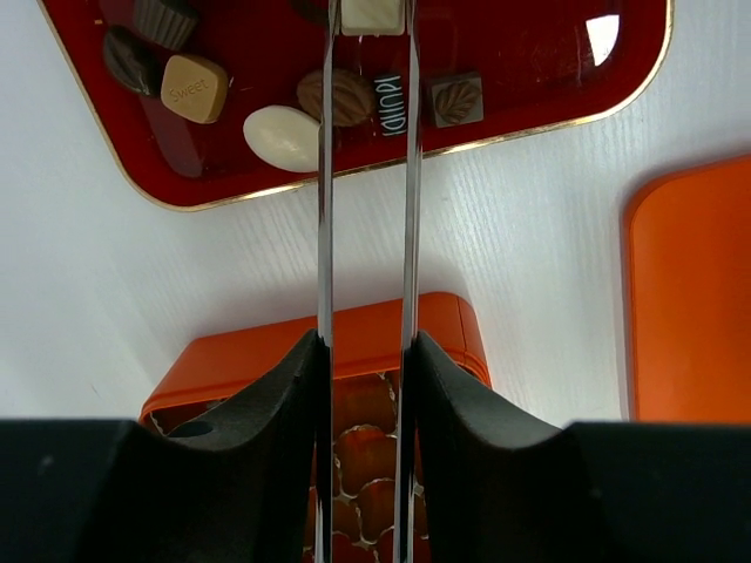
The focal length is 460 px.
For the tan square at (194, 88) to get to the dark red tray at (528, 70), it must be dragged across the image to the right.
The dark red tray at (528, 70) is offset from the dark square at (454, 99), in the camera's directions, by 3.3 centimeters right, 1.4 centimeters up and 0.5 centimeters forward.
